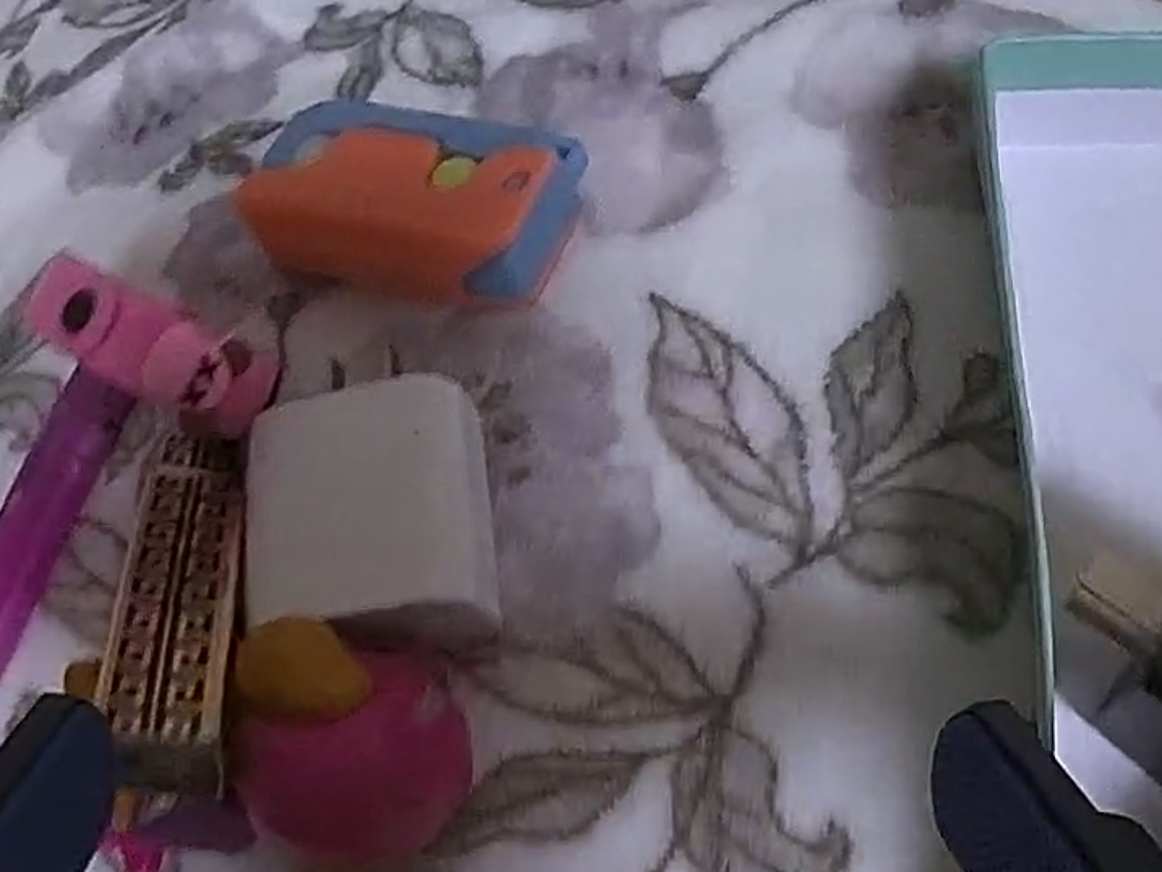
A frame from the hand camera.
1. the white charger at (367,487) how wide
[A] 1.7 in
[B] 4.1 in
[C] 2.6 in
A
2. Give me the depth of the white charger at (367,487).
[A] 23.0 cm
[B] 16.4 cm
B
